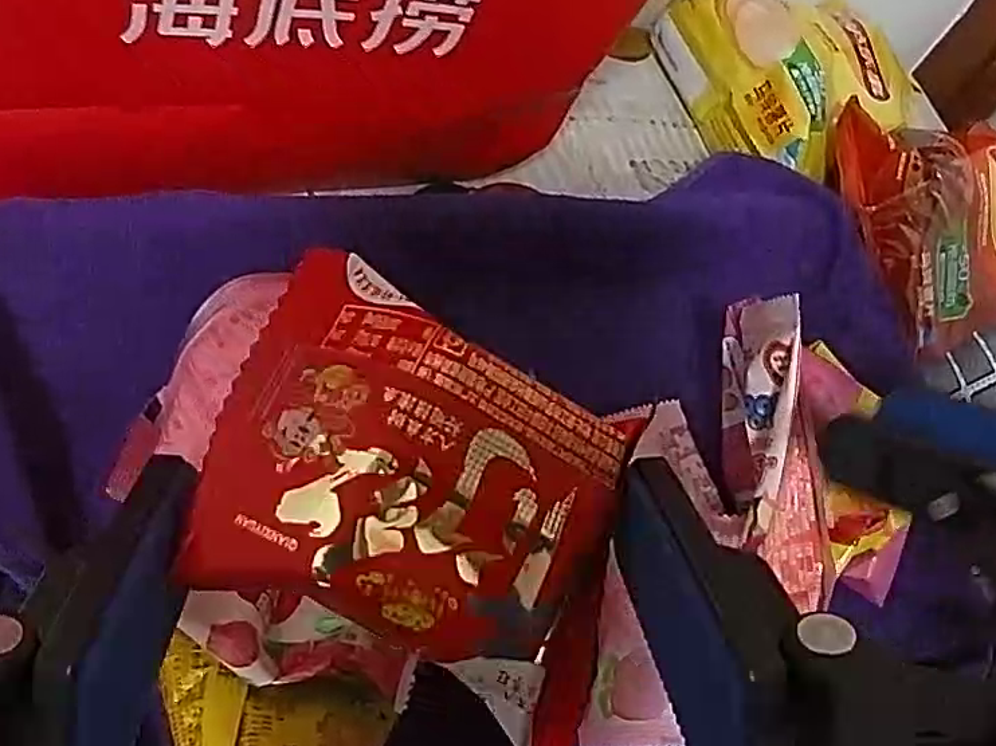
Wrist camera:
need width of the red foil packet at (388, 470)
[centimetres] around 4.0 centimetres
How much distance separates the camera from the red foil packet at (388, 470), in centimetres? around 9.7 centimetres
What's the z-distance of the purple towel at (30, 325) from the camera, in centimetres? around 21.1 centimetres
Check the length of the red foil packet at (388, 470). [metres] around 0.056 metres
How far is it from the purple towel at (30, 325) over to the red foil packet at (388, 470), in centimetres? around 15.3 centimetres
